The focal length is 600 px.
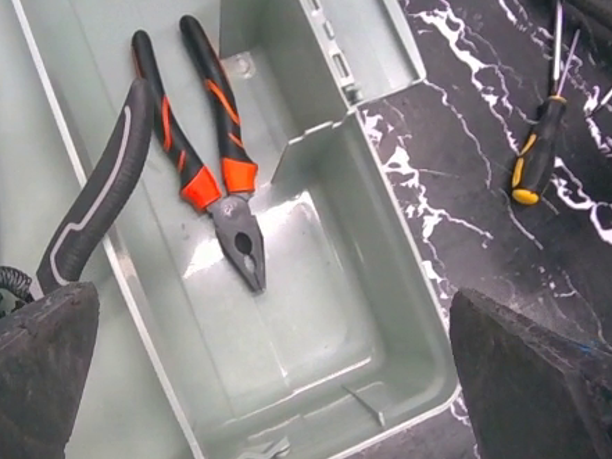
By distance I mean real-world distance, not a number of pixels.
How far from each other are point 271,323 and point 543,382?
12.65 inches

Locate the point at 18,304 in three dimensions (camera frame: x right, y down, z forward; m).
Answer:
(-0.127, 0.033, 0.259)

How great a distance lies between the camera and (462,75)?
46.1cm

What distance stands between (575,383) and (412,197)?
1.176 ft

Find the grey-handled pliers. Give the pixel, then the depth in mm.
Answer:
(75, 236), 237 mm

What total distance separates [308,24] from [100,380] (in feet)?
0.707

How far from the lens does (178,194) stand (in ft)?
1.362

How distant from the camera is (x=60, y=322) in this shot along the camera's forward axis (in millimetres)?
124

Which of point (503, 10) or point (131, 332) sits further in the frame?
point (503, 10)

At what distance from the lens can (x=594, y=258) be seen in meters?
0.453

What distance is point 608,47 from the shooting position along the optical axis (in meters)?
0.479

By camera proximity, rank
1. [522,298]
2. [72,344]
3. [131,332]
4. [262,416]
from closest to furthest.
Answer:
1. [72,344]
2. [131,332]
3. [262,416]
4. [522,298]

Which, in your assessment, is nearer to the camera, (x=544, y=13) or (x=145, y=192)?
(x=145, y=192)

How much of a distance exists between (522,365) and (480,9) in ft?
1.390

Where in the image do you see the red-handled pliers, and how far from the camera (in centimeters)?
(238,175), 40.2 centimeters

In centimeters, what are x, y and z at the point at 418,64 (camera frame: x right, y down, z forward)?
(6.5, -9.5, 34.9)

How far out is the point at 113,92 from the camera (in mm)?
419

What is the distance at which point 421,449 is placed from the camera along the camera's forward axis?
418 millimetres

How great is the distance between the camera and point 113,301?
28.1cm
